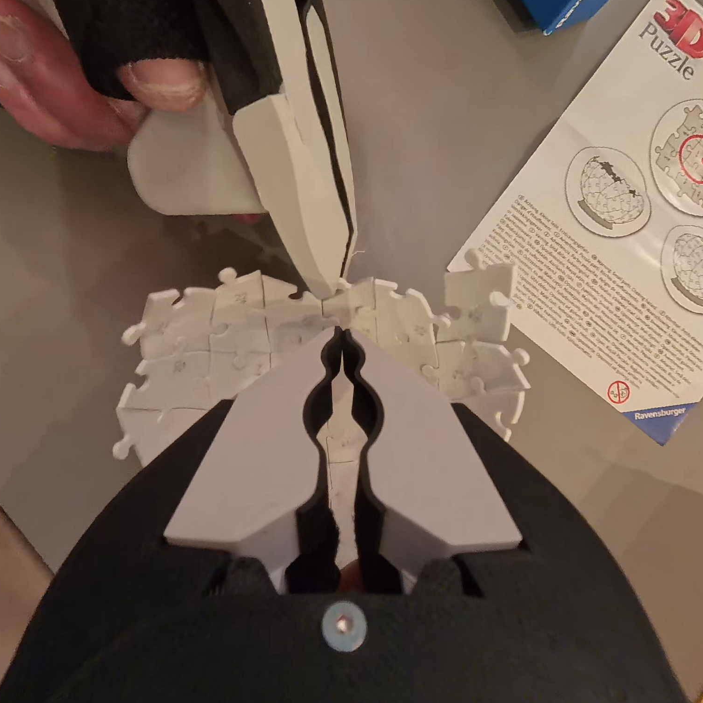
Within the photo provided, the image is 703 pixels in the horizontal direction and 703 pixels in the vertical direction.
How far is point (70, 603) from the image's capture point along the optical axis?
5.2 cm

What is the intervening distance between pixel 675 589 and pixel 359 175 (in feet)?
0.877

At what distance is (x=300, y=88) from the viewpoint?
3.96 inches

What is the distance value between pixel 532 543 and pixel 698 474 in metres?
0.208

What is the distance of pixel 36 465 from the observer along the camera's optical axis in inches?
6.10

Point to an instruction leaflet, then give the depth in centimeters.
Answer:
(621,261), 20.1 centimeters

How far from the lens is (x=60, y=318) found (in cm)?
16.2

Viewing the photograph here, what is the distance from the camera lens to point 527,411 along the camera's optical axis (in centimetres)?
19.0

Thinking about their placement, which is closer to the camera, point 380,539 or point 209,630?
point 209,630

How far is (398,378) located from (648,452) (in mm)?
176

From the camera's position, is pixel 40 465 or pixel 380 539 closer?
pixel 380 539

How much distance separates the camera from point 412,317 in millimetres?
144

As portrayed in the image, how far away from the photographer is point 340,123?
0.469 feet

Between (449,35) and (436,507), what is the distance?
231 mm

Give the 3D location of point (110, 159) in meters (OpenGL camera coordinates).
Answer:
(-0.108, 0.085, -0.170)

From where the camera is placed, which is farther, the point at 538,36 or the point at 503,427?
the point at 538,36

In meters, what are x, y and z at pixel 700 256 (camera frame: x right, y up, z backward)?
(0.187, 0.049, -0.208)

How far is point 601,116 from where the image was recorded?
0.681ft

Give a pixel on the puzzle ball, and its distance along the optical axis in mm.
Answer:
(196, 348), 137 mm
